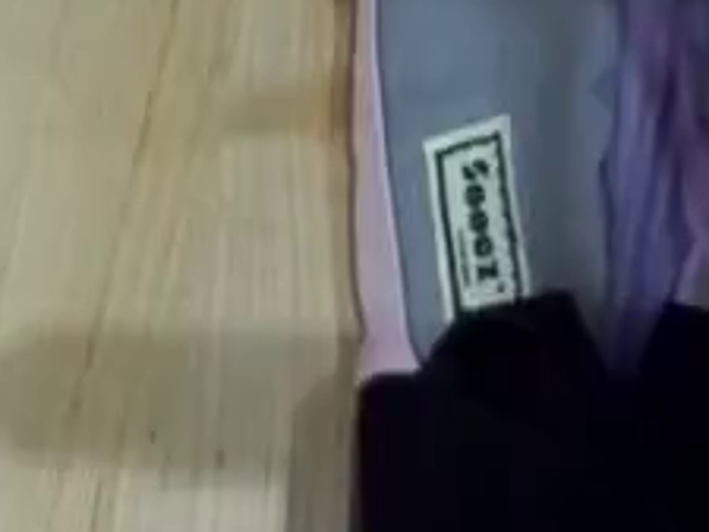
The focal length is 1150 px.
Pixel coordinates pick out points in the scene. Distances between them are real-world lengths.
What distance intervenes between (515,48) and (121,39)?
0.13 meters

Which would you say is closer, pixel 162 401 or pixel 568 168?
pixel 568 168

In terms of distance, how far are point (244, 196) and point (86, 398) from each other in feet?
0.20

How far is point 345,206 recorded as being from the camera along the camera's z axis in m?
0.28

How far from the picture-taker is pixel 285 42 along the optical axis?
289mm

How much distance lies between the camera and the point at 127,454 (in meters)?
0.27

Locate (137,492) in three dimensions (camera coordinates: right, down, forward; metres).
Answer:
(-0.050, 0.052, 0.264)

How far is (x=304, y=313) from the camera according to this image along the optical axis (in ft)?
0.90

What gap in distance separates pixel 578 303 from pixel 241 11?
14.1 cm

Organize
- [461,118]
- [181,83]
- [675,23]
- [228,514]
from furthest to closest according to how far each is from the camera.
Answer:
[181,83] > [228,514] > [461,118] > [675,23]

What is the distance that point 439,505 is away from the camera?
0.477ft

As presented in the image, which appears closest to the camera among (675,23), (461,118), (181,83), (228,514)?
(675,23)

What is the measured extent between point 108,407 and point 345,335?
5.8 centimetres

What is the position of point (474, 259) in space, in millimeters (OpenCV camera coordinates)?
(21, -1, 204)

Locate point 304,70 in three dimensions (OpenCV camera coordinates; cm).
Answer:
(-1.3, -4.9, 28.7)

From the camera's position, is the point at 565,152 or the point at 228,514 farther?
the point at 228,514

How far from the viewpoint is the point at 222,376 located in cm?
27.1

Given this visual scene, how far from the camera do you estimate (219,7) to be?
11.43 inches

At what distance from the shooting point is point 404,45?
0.706 ft

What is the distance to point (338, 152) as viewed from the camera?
28.3 cm

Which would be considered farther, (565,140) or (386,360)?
(386,360)

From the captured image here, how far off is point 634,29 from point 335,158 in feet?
0.36

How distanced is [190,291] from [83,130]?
0.05 m
